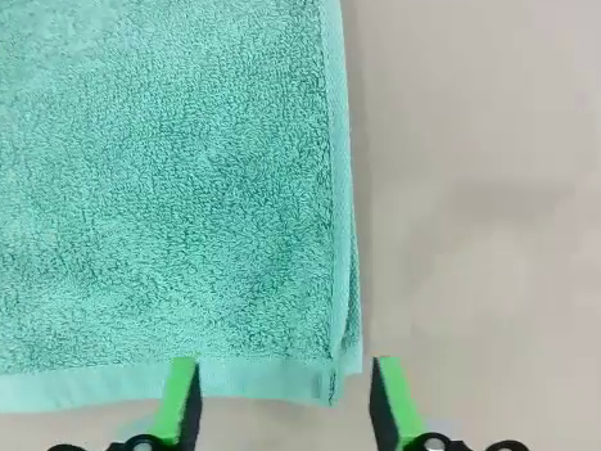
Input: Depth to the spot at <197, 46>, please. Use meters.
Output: 0.163
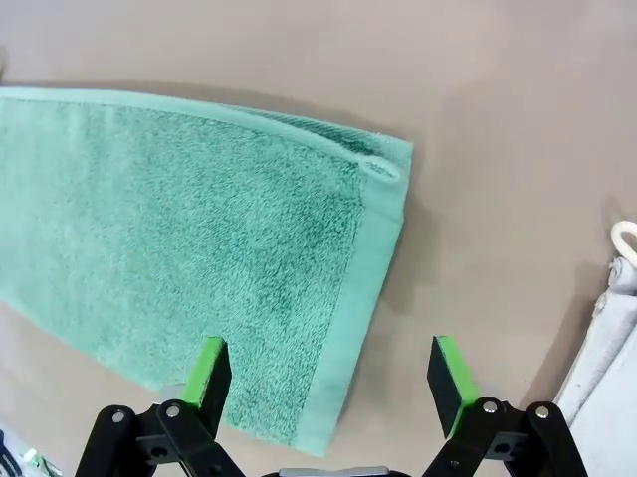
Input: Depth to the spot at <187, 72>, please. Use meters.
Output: 0.153
